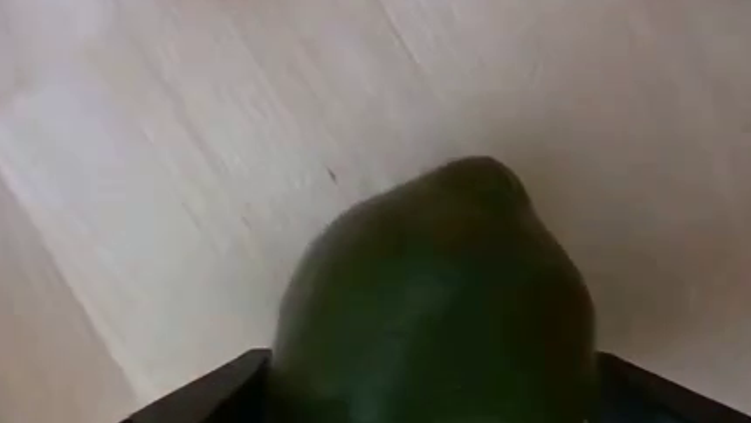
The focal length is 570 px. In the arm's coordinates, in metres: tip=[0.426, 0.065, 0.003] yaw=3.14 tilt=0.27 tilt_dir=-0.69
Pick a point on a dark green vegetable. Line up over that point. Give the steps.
Dark green vegetable: at (434, 376)
Spot straight below the gripper: (434, 370)
Error right in the picture ≈ 0.004 m
Error up in the picture ≈ 0.011 m
Picture right, in the arm's axes = (cos(yaw), sin(yaw)) = (cos(3.14), sin(3.14)) = (-1.000, 0.002)
Picture up, in the arm's axes = (-sin(yaw), cos(yaw)) = (-0.002, -1.000)
Move = error right · picture right + error up · picture up = 0.004 · (-1.000, 0.002) + 0.011 · (-0.002, -1.000) = (-0.004, -0.011) m
Goal = tip + move = (0.426, 0.065) + (-0.004, -0.011) = (0.422, 0.054) m
Length of the move = √((-0.004)² + (-0.011)²) = 0.012 m
Lined up to begin with (within 0.02 m)? 0.012 < 0.02, so yes
